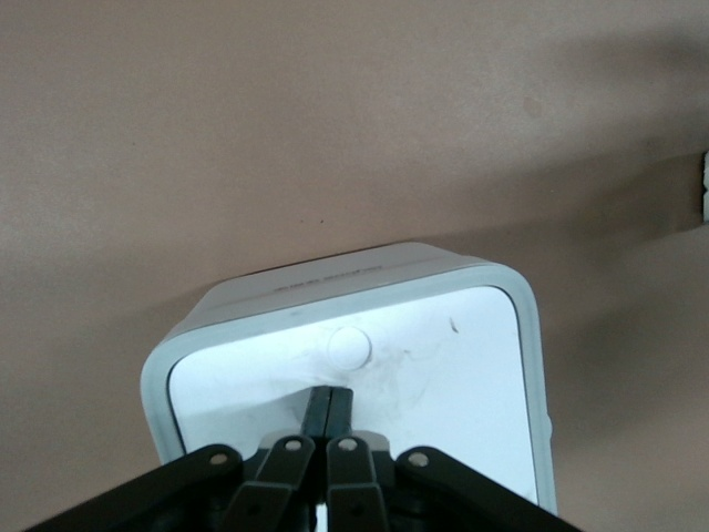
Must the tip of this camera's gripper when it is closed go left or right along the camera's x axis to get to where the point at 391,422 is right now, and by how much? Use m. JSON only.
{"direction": "right", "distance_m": 0.023}

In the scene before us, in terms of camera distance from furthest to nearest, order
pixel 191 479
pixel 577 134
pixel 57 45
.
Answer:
pixel 577 134 → pixel 57 45 → pixel 191 479

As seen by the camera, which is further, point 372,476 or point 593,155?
point 593,155

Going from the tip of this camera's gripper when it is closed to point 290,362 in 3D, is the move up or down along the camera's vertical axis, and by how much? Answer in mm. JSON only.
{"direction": "up", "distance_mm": 30}

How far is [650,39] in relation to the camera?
27.2 cm

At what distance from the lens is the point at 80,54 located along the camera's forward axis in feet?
0.73

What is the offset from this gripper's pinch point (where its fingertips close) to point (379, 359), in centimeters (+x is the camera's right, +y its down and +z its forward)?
(1.8, -3.0, -1.0)

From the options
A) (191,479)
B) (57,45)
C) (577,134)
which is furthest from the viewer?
(577,134)

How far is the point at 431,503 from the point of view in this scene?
4.04 inches

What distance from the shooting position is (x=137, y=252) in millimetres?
246

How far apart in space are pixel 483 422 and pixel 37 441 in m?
0.26

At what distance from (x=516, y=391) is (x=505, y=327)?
2.6cm

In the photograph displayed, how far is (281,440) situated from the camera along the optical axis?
4.76 inches

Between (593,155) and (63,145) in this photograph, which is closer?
(63,145)

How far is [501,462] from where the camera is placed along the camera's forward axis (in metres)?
0.17

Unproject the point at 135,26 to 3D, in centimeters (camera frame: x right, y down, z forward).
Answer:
(-11.7, -12.9, 22.5)

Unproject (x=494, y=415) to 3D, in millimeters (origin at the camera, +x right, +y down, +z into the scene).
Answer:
(52, 55, 163)

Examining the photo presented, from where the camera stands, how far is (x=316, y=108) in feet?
0.81

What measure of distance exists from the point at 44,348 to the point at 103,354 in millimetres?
32

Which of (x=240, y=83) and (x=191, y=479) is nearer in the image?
(x=191, y=479)

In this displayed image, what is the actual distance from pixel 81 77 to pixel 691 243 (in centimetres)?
40.2

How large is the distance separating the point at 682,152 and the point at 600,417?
19.7 cm

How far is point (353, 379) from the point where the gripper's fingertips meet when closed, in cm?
2.7

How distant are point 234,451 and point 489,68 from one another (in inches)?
9.86

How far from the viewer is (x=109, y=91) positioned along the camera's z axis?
228mm

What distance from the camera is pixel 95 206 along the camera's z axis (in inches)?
9.37

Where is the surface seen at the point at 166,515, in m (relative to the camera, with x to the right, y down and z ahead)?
(-0.043, 0.055, 0.096)
